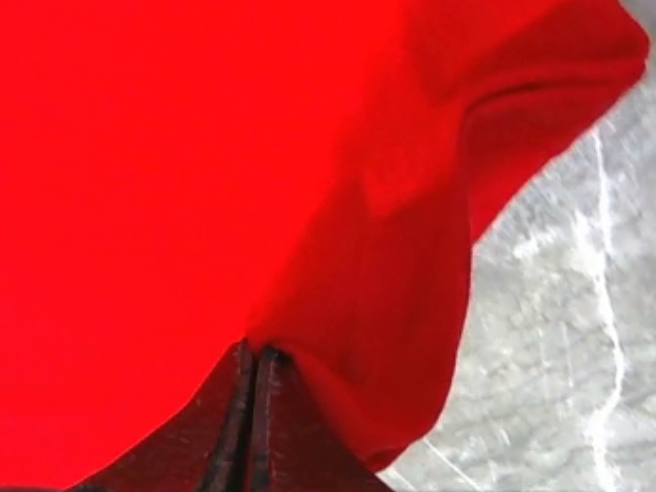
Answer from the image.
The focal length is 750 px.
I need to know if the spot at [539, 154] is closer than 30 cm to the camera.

yes

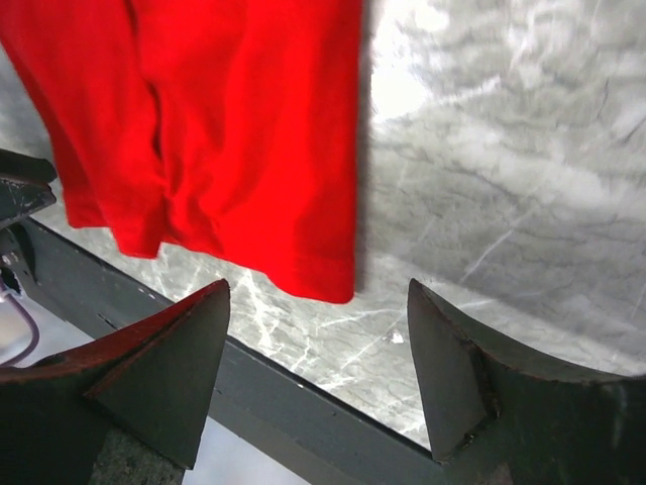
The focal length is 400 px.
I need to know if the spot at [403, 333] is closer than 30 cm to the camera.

yes

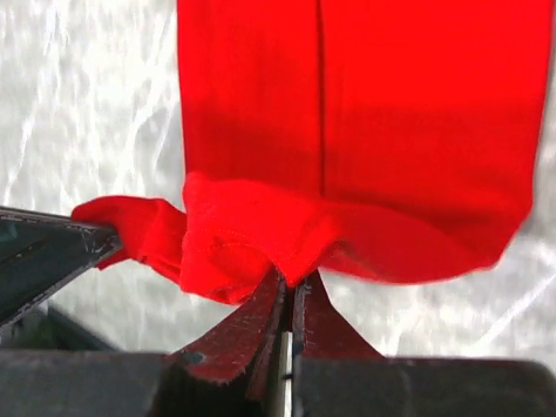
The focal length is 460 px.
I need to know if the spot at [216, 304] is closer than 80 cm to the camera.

yes

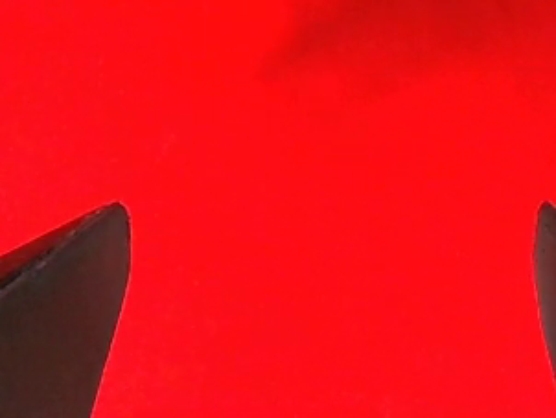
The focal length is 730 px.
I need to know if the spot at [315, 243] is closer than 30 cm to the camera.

yes

